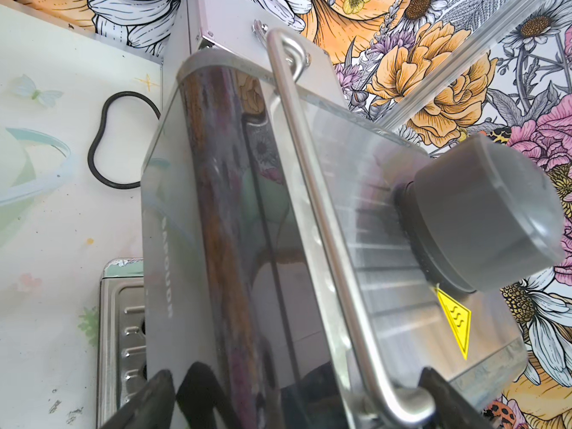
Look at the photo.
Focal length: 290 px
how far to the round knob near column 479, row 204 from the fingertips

Roughly 107 mm.

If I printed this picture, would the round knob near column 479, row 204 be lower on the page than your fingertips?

No.

